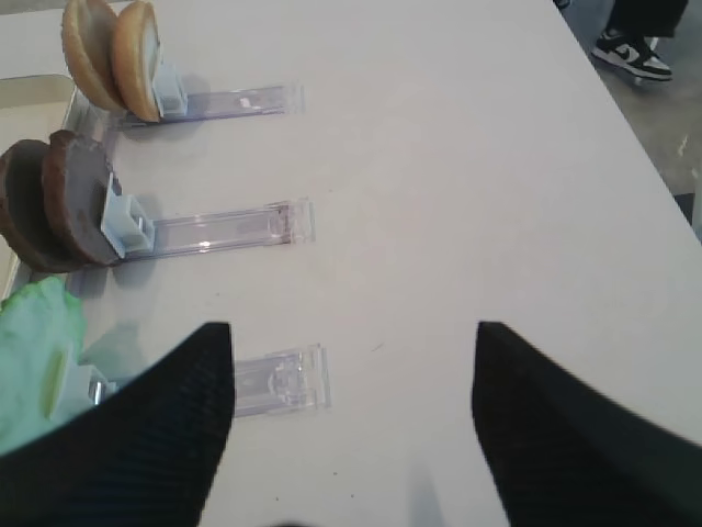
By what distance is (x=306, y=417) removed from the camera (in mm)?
319

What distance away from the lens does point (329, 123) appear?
474 mm

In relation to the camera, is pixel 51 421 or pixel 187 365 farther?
pixel 51 421

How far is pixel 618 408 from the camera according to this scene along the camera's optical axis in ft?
0.27

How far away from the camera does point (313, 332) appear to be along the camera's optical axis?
352 millimetres

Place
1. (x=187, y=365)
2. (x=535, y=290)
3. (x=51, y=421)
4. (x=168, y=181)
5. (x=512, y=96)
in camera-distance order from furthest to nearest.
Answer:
(x=512, y=96) > (x=168, y=181) > (x=535, y=290) > (x=51, y=421) > (x=187, y=365)

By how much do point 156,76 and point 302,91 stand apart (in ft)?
0.42

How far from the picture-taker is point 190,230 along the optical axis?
40.8 cm

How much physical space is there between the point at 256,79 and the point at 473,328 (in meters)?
0.32

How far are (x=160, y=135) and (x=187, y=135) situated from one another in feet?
0.08

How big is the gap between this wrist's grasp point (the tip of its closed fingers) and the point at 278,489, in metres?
0.21

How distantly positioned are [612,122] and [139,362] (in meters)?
0.42

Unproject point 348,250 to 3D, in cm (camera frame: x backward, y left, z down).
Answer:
(-39.1, 0.4, 0.3)

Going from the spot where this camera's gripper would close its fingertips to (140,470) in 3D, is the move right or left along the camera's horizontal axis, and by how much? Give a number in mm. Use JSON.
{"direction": "left", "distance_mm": 28}

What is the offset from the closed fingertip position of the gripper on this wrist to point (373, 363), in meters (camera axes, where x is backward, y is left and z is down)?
(-0.215, -0.013, 0.049)

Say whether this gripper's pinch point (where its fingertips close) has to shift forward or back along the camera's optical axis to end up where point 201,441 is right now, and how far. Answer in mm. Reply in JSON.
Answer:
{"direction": "back", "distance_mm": 23}

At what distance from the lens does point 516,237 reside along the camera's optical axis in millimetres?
392

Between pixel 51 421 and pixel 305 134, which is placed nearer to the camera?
pixel 51 421

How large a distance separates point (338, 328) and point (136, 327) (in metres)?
0.14

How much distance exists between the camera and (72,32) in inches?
15.63

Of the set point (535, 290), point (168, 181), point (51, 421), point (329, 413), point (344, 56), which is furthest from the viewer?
point (344, 56)

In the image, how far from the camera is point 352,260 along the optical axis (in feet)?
1.26

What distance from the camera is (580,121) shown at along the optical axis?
18.19 inches

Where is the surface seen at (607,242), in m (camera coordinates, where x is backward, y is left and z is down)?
(-0.386, -0.181, -0.003)

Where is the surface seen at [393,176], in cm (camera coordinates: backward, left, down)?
(-43.3, -3.2, -5.7)

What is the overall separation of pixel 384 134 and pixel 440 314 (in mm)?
180

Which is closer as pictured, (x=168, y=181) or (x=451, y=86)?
(x=168, y=181)
